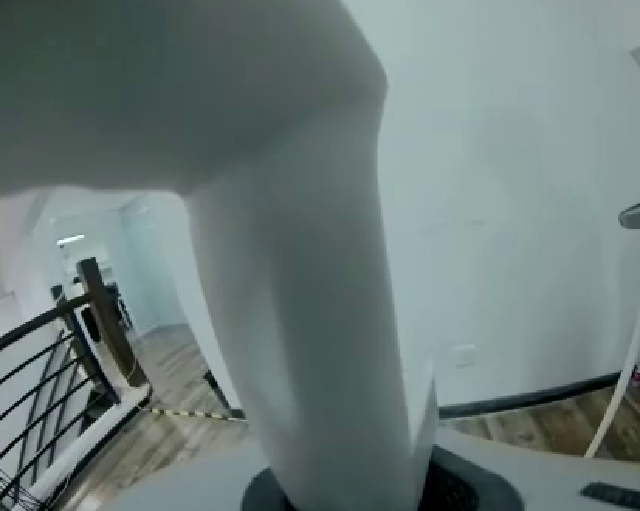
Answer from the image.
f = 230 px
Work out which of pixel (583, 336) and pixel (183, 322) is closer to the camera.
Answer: Pixel (583, 336)
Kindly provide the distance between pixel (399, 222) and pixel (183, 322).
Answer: Approximately 448.2 cm
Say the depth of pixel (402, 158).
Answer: Approximately 73.5 cm
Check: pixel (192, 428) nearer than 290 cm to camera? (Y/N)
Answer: Y
